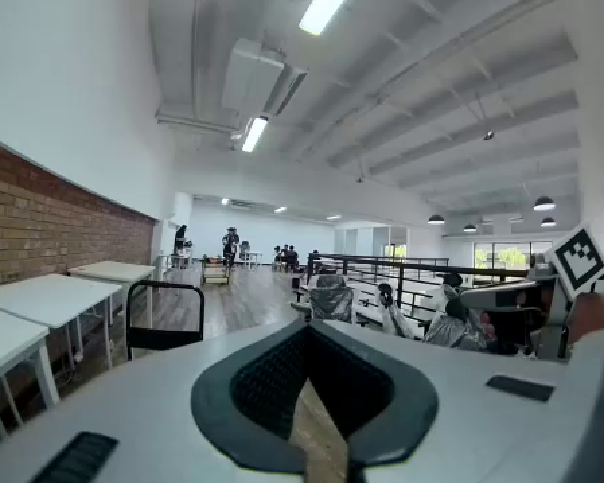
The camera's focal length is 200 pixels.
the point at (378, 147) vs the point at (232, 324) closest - the point at (232, 324)
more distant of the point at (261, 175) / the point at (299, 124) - the point at (261, 175)
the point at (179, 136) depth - 3.40 m
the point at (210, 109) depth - 2.86 m
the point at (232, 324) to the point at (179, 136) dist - 3.65 m
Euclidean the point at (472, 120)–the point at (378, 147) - 1.99 m
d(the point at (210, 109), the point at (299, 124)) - 1.65 m
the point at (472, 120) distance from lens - 2.74 m
